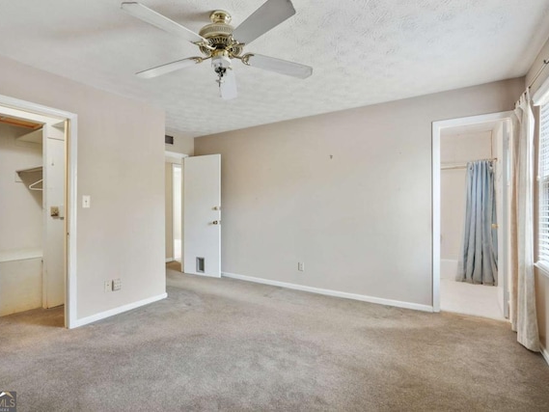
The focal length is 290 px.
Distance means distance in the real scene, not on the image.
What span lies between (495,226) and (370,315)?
2.43 meters

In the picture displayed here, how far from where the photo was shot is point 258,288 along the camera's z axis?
404 cm

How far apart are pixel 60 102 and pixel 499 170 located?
4.98 meters

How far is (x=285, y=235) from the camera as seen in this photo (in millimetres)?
4126

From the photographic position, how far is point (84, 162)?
2.75m

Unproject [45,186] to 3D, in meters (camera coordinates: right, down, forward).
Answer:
(-2.57, -0.22, 3.14)

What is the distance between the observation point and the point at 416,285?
3.28m

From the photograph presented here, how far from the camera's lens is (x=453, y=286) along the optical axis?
4.32 m

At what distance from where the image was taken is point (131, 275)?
3173 millimetres

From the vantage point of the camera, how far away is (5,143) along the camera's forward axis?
3.44 meters

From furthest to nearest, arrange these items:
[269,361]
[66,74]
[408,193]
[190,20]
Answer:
[408,193], [66,74], [269,361], [190,20]

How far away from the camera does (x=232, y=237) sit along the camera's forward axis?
460 cm

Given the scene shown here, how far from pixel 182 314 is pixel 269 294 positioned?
3.81 ft

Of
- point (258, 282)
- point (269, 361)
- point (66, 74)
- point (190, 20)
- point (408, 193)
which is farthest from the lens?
point (258, 282)

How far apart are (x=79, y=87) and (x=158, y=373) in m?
2.65

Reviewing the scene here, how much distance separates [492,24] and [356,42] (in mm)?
843

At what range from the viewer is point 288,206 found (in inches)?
161

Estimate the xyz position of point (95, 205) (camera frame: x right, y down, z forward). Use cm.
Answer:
(-181, -1, 284)

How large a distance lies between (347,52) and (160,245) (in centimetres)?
287

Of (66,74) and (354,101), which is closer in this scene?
(66,74)

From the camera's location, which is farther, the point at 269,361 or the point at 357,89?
the point at 357,89

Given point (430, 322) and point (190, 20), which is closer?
point (190, 20)

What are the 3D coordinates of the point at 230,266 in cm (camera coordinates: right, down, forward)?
(-72, 98, 461)
